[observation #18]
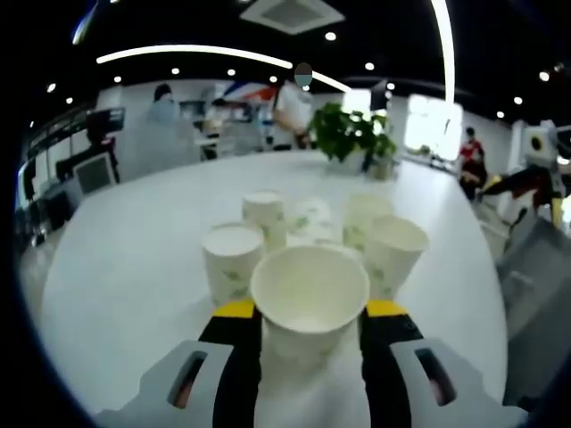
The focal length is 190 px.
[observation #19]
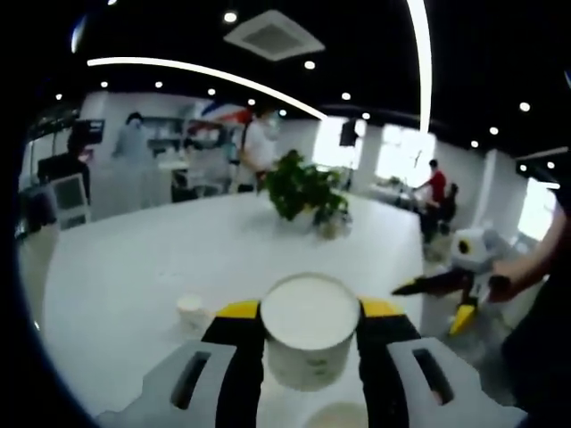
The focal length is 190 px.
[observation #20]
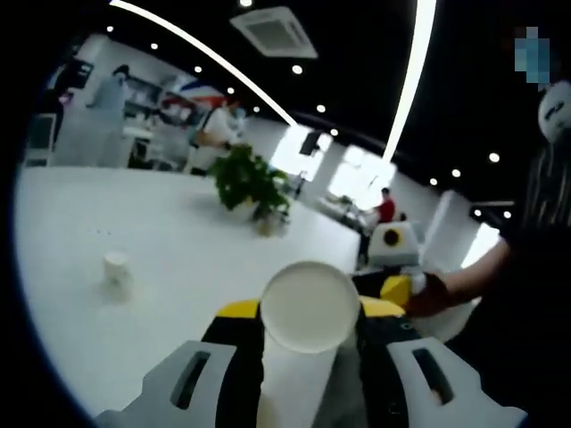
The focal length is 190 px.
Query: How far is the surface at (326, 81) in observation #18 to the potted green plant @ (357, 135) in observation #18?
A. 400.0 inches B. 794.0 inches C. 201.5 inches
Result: C
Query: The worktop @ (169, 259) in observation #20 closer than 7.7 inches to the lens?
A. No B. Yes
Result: A
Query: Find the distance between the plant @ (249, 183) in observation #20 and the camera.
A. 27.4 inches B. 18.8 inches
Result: A
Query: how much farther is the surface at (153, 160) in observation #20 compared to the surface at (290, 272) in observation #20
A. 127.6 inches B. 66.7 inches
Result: B
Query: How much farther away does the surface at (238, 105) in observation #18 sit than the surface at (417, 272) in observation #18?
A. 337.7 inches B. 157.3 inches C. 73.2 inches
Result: B
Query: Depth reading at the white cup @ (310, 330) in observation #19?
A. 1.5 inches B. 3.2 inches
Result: B
